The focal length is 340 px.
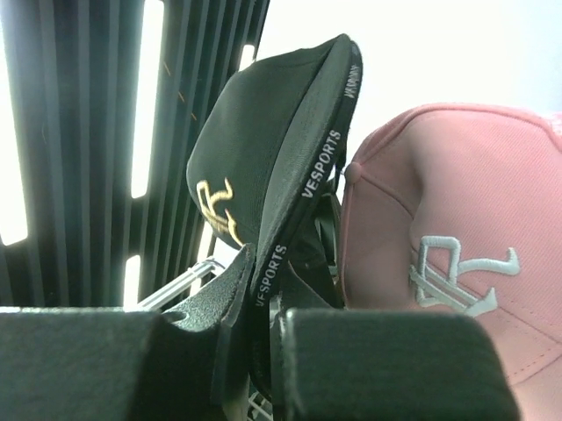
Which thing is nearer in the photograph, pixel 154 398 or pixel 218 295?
pixel 154 398

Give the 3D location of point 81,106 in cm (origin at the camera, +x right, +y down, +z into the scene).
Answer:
(-103.2, -53.2, 176.9)

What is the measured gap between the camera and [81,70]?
1680 mm

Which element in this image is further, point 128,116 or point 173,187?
point 173,187

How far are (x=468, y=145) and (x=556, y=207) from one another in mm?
48

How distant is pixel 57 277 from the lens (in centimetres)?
223.3

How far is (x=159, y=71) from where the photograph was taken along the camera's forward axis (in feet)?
6.883

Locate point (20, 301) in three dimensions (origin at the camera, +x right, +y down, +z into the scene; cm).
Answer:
(-160.3, 58.0, 210.0)

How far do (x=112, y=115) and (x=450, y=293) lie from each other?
214.9 centimetres

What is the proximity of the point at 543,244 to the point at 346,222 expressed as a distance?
103 millimetres

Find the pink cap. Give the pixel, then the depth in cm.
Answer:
(457, 201), 16.7 cm

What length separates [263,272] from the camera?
0.099 metres

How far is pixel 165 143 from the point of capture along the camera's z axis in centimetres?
246.0

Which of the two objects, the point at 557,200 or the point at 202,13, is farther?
the point at 202,13

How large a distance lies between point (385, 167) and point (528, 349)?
11.4cm

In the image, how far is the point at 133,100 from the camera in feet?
6.699

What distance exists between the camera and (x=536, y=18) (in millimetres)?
531

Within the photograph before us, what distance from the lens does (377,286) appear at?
0.658 feet
